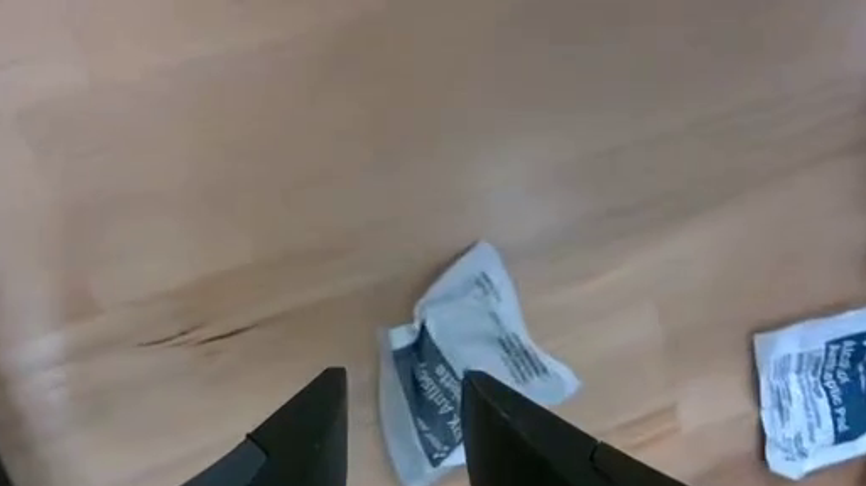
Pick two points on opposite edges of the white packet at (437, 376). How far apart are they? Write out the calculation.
Physical size: about 4.4 cm
Endpoints: (381, 413), (522, 321)
Apparent size = sqrt((522 - 381)^2 + (413 - 321)^2) = 168 px
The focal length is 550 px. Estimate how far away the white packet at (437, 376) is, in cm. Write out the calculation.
Depth = focal length * physical size / apparent size = 550 * 4.4 / 168 = 14.4 cm
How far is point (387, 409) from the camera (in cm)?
13.9
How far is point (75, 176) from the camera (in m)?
0.12
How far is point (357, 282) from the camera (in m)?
0.13
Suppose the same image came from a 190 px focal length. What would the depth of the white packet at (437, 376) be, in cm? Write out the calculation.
Depth = focal length * physical size / apparent size = 190 * 4.4 / 168 = 5.0 cm
